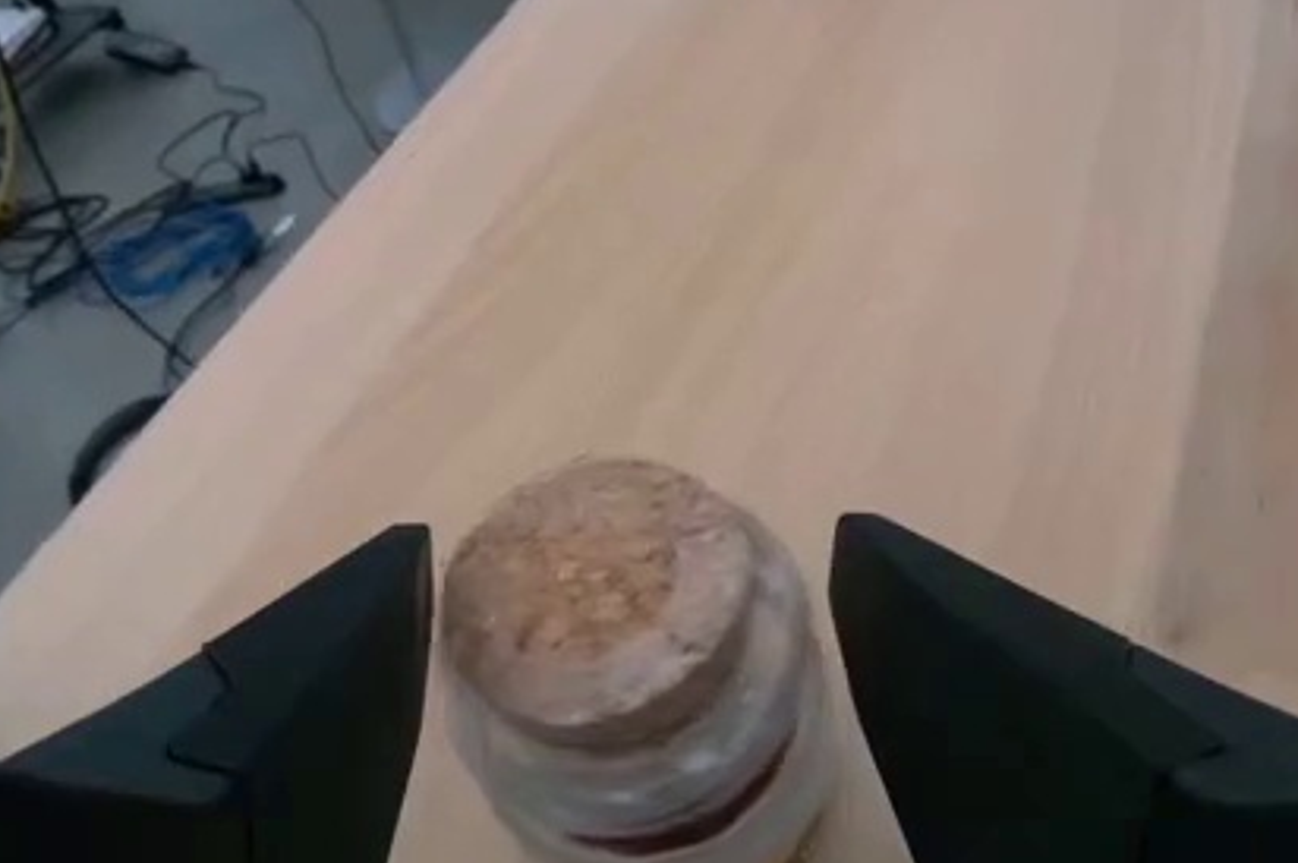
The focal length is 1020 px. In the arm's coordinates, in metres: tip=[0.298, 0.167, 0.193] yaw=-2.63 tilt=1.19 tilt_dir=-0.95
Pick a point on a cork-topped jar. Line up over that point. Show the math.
Cork-topped jar: at (625, 647)
Spot straight below the gripper: (647, 565)
Gap right in the picture ≈ 0.000 m
Gap up in the picture ≈ -0.020 m
Picture right, in the arm's axes = (cos(yaw), sin(yaw)) = (cos(-2.63), sin(-2.63)) = (-0.872, -0.490)
Picture up, in the arm's axes = (-sin(yaw), cos(yaw)) = (0.490, -0.872)
Move = gap right * picture right + gap up * picture up = 0.000 * (-0.872, -0.490) + (-0.020) * (0.490, -0.872) = (-0.010, 0.017) m
Goal = tip + move = (0.298, 0.167) + (-0.010, 0.017) = (0.288, 0.184) m
Length of the move = sqrt((-0.010)^2 + 0.017^2) = 0.01972 m
Lined up before moving (within 0.02 m)? 0.01972 < 0.02, so yes
